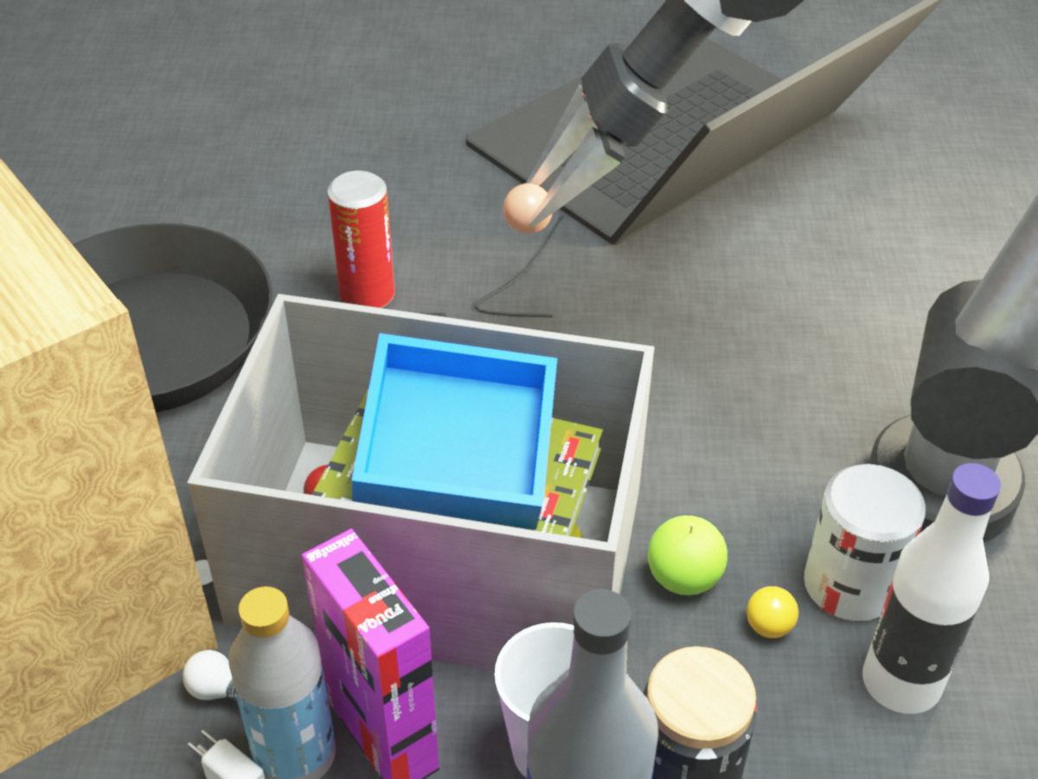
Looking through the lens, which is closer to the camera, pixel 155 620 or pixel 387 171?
pixel 155 620

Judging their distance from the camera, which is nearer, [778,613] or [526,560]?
[526,560]

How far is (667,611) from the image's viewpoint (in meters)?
1.084

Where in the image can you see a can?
(362, 239)

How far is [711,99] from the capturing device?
5.119ft

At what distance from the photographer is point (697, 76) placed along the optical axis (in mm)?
1593

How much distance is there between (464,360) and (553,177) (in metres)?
0.477

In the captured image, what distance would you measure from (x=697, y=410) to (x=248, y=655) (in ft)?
1.680

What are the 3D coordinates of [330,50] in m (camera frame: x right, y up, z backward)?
(-0.226, 0.407, -1.650)

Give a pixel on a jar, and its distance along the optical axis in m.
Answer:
(701, 715), 0.872 m

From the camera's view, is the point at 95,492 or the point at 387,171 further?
the point at 387,171

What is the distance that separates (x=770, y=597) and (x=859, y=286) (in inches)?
16.94

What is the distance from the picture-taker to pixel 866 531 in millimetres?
1002

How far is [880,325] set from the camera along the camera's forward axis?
1.317 m

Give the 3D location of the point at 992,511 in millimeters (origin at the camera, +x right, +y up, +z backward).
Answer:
(384, -99, -1112)

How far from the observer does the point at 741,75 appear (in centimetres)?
159.5

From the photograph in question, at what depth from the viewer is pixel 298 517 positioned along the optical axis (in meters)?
0.955

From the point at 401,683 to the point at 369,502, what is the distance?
0.150m

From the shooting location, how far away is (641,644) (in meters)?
1.063
